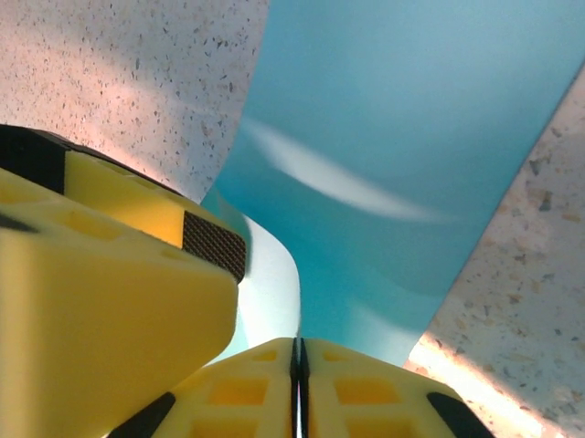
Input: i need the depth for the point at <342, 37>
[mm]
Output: Approximately 110 mm.
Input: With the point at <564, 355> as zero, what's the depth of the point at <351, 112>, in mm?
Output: The point at <351, 112> sits 27 mm further back.
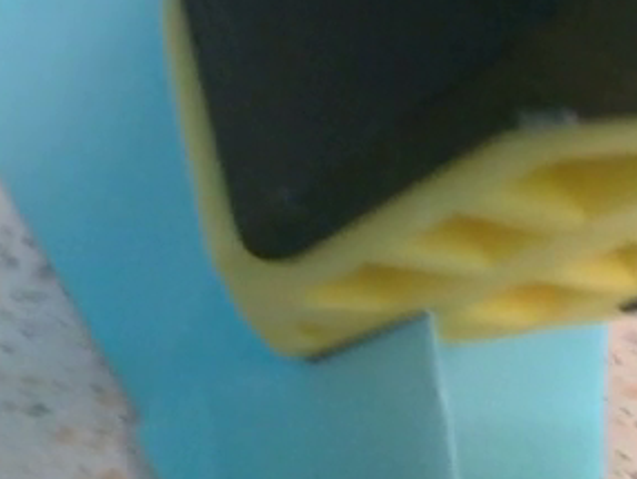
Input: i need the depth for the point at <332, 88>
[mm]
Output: Approximately 51 mm.
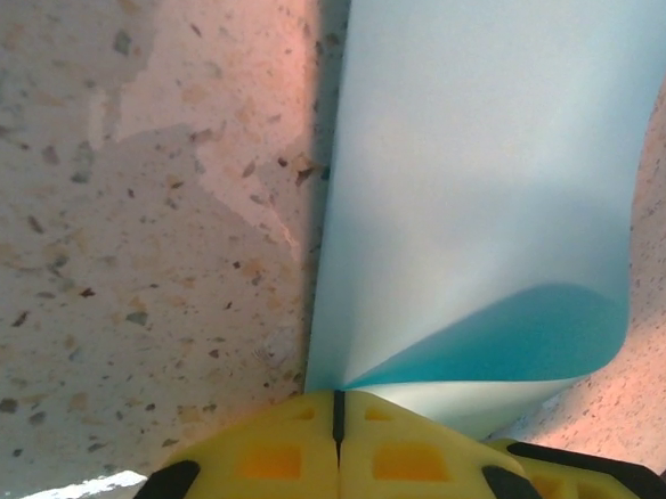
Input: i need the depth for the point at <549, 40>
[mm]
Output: Approximately 86 mm.
